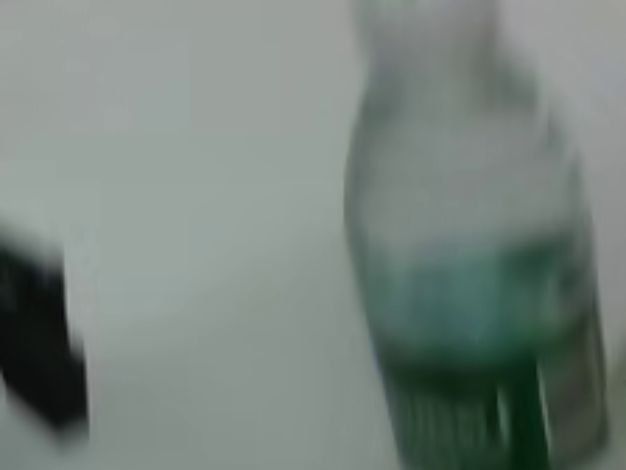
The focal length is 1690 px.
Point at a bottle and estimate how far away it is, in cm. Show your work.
Position in the image: (465, 197)
Edge pixels: (356, 263), (586, 217)
Apparent span = √((586 − 356)² + (263 − 217)²) = 235 px
Physical span ≈ 5.6 cm
Depth = focal length × physical span ÷ apparent span = 1690 × 5.6 ÷ 235 = 40.3 cm
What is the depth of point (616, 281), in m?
0.556
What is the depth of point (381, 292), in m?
0.420
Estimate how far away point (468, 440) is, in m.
0.436
